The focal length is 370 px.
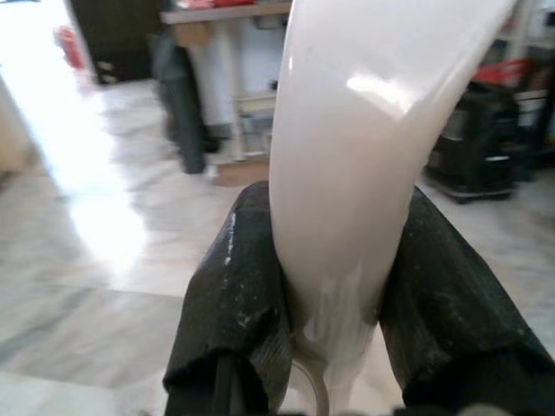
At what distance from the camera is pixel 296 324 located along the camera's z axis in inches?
2.70

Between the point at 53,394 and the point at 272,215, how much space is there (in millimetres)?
1070

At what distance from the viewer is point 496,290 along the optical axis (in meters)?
0.060

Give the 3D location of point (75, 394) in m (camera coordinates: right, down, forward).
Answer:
(-0.480, 0.444, 0.872)

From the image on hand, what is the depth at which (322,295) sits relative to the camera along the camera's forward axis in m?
0.062

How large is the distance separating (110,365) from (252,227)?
1.027 m

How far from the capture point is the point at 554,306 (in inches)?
36.57

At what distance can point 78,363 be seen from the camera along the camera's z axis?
3.046 feet

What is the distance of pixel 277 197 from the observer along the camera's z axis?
0.195 feet

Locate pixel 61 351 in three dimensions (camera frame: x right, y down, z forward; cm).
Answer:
(-56.2, 37.5, 95.6)

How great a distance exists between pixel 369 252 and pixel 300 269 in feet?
0.037

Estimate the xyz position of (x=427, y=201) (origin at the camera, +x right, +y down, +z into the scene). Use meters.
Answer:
(0.030, -0.001, 0.072)

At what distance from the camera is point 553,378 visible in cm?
6.2

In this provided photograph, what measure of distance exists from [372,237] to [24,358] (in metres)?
1.182

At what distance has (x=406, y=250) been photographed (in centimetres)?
6.3

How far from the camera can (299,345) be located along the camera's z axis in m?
0.073
